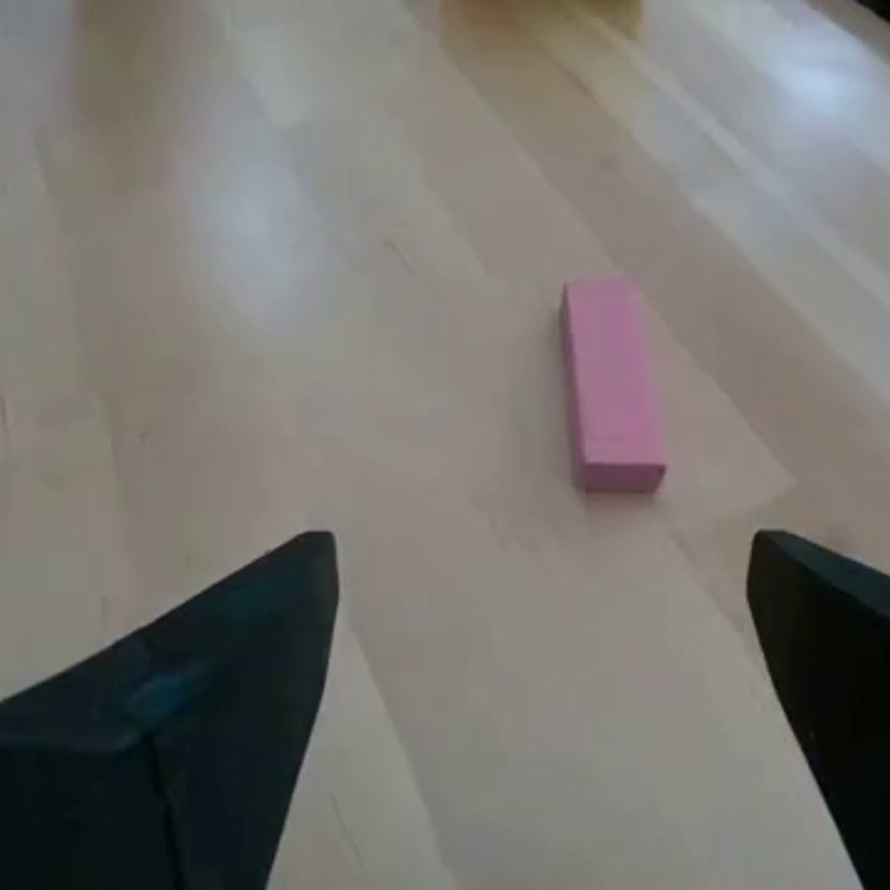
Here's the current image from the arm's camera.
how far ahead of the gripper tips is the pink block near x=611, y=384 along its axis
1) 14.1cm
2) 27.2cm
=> 1
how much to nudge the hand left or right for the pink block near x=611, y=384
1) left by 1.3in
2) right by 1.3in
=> 2
